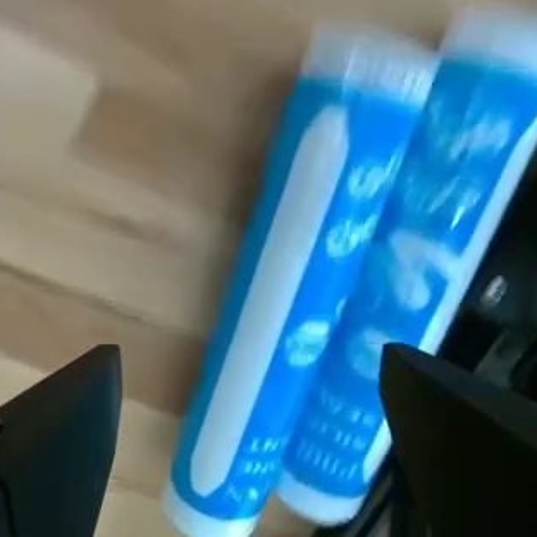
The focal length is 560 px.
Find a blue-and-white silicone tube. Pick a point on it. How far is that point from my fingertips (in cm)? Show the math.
Where the fingertips would meet: pixel (260, 362), depth ≈ 10.9 cm
Blue-and-white silicone tube: pixel (510, 47), depth ≈ 18.8 cm
Forward = object depth - fingertip depth = 18.8 - 10.9 = 7.9 cm
Right of the fingertips ≈ 9.3 cm
Down from the fingertips ≈ -9.4 cm
Distance = √(forward² + right² + down²) = √(7.9² + 9.3² + (-9.4)²) = 15.4 cm
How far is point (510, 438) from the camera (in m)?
0.07
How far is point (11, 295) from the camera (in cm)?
24.5
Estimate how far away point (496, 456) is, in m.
0.07
